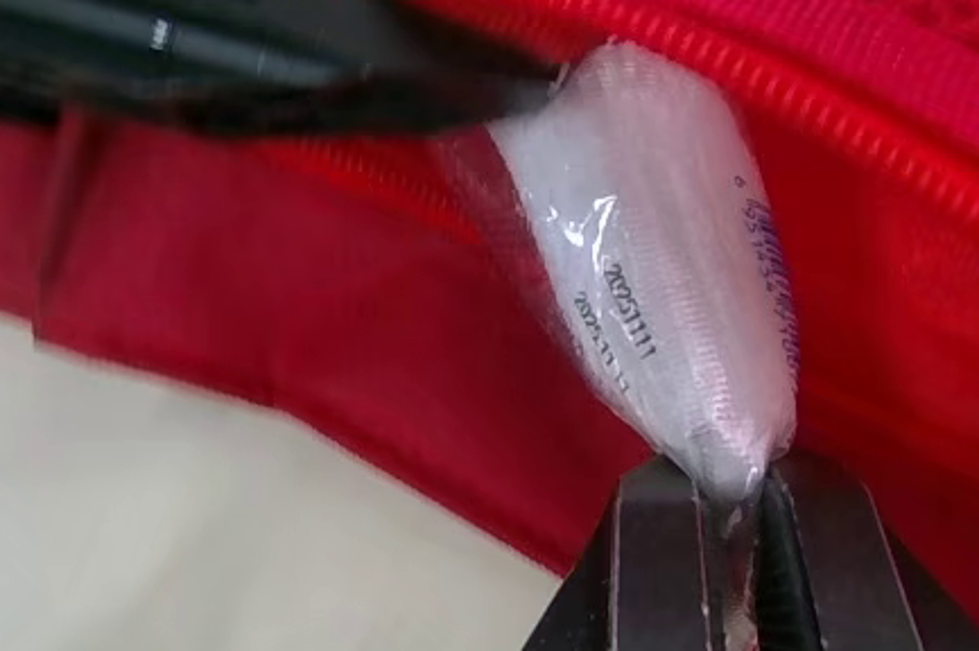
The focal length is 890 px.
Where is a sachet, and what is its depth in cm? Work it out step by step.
Position in the image: (654, 258)
Edge pixels: (552, 93), (788, 446)
Size in pixels = √((788 - 552)² + (446 - 93)²) = 425 px
Real size ≈ 4.1 cm
Depth = focal length · real size / size in pixels = 890 · 4.1 / 425 = 8.6 cm
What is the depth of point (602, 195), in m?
0.08
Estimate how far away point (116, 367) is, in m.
0.15
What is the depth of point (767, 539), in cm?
8.0
